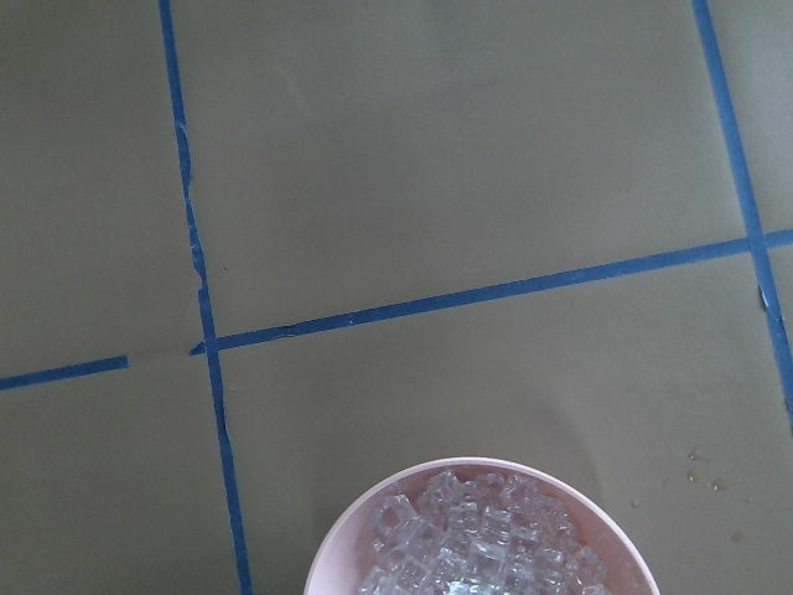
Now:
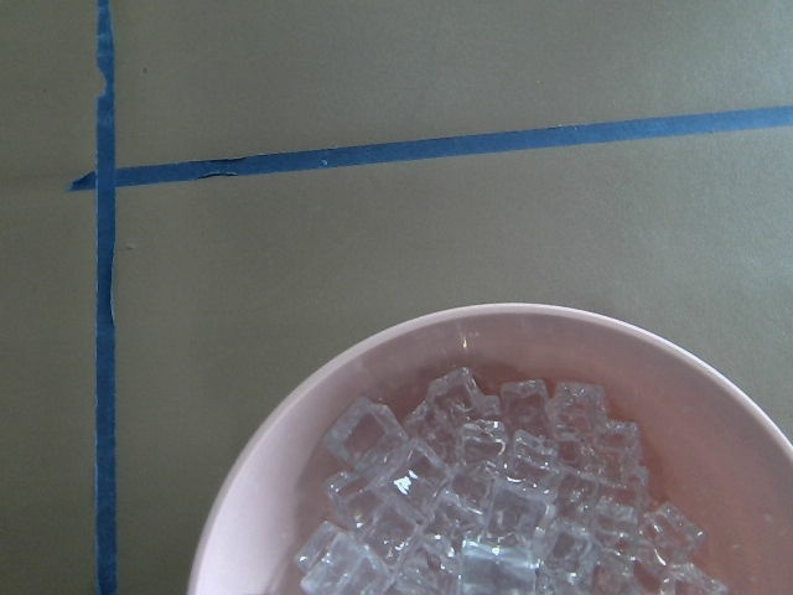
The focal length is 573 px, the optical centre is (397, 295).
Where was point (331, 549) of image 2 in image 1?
[379, 585]
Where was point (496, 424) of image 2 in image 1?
[471, 505]
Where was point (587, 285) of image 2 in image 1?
[535, 394]
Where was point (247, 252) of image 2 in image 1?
[307, 388]
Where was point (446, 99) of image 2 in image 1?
[428, 270]
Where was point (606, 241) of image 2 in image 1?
[546, 361]
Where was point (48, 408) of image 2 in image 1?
[197, 498]
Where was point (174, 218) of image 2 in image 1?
[258, 369]
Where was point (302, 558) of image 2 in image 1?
[363, 589]
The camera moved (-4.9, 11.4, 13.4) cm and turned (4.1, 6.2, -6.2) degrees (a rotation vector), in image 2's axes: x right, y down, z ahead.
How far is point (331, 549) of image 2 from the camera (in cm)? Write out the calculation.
Match in image 1: (379, 585)
Lens distortion: small
With the camera's turn undone = (379, 585) rotated by (-4.1, -6.2, 6.2) degrees = (279, 635)
Disparity in y = 635 − 549 = 86 px
Pixels from centre = 635 − 295 = 340 px
Depth = (focal length × move down − pixels from centre × move ahead) ÷ disparity = (573 × 11.4 − 340 × 13.4) ÷ 86 = (6532.2 − 4556) ÷ 86 = 1976.2 ÷ 86 = 23.0 cm
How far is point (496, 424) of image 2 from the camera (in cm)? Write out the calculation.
Match in image 1: (471, 505)
Lens distortion: small
With the camera's turn undone = (471, 505) rotated by (-4.1, -6.2, 6.2) degrees = (384, 555)
Disparity in y = 555 − 424 = 131 px
Pixels from centre = 555 − 295 = 260 px
Depth = (focal length × move down − pixels from centre × move ahead) ÷ disparity = (573 × 11.4 − 260 × 13.4) ÷ 131 = (6532.2 − 3484) ÷ 131 = 3048.2 ÷ 131 = 23.3 cm
